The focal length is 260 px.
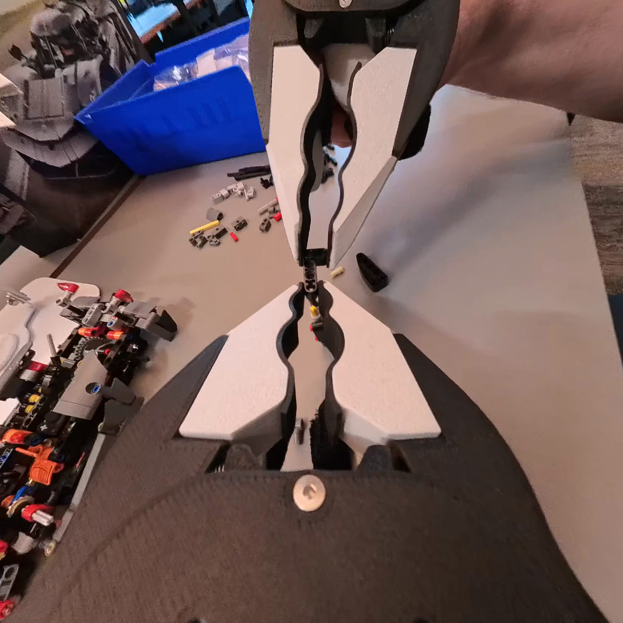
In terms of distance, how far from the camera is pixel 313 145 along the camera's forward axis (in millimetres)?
150

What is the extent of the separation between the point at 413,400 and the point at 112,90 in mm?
632

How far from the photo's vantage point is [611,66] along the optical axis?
170mm

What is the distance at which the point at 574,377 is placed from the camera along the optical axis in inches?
5.94

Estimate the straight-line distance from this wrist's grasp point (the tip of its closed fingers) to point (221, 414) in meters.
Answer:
0.097

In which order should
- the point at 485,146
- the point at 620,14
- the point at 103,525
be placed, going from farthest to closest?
the point at 485,146 > the point at 620,14 > the point at 103,525

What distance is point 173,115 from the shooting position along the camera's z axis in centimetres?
35.6

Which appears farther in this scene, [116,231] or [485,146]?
[116,231]

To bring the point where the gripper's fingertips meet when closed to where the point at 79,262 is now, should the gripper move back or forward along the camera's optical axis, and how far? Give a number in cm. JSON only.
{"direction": "forward", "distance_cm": 21.9}

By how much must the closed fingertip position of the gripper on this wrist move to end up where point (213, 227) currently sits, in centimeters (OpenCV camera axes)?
(-12.2, -8.9, 17.4)

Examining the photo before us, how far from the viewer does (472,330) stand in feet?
0.589

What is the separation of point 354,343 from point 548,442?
0.136m

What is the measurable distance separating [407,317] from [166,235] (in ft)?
1.052

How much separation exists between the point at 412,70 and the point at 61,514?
34.1cm

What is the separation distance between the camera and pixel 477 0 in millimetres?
137

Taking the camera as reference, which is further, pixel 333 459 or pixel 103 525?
pixel 333 459

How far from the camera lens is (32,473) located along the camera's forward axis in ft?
0.626

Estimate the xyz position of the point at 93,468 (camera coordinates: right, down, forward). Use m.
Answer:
(-0.157, 0.113, 0.188)

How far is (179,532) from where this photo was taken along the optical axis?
44mm

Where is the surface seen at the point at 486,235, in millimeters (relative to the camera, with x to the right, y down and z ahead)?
(144, -62, 215)

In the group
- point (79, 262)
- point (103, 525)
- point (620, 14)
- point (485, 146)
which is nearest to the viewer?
point (103, 525)

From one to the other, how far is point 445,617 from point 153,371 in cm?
25.7

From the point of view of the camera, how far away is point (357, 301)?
21.7 centimetres

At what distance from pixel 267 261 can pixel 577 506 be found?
0.267 meters

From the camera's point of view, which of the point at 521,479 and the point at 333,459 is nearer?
the point at 521,479

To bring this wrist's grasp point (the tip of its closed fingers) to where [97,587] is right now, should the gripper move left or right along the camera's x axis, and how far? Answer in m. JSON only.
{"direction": "left", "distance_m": 0.032}

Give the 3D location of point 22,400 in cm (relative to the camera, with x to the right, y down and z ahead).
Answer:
(-25.3, 7.8, 22.9)
